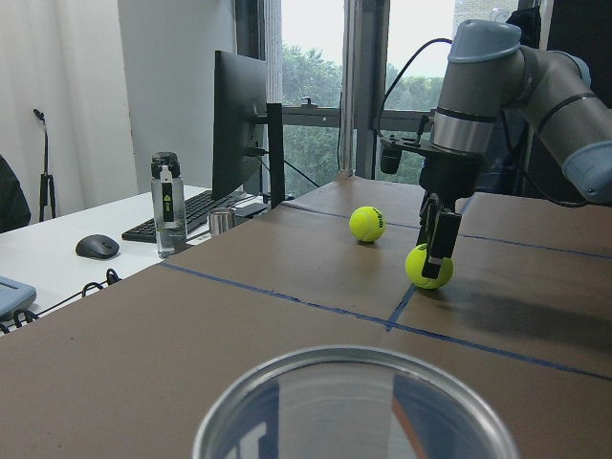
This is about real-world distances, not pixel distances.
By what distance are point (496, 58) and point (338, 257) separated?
399mm

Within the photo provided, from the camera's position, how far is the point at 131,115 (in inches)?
88.42

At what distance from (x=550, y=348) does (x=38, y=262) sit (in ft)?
3.297

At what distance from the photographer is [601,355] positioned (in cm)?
50.4

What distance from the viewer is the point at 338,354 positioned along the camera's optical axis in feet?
1.650

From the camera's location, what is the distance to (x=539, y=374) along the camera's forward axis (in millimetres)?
470

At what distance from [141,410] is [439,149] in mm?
441

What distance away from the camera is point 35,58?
2.245 m

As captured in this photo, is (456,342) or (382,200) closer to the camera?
(456,342)

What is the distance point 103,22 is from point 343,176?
5.162ft

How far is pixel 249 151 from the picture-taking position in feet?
3.939

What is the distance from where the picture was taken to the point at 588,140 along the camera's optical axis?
1.653 ft

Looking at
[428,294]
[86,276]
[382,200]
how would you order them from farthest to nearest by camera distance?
[382,200]
[86,276]
[428,294]

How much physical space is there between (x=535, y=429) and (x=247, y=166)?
0.956 m

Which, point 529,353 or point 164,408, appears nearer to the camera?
point 164,408

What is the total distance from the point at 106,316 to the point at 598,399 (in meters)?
0.568

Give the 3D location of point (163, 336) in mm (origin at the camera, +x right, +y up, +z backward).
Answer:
(-173, -126, -537)

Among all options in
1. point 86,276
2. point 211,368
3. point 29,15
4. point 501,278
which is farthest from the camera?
point 29,15

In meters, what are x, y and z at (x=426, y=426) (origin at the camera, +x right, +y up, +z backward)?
(0.108, -0.175, -0.399)

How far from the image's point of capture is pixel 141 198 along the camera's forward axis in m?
1.525

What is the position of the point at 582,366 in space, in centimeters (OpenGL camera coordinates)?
(30.1, -14.7, -48.3)

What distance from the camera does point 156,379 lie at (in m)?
0.459

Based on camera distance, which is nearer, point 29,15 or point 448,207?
point 448,207
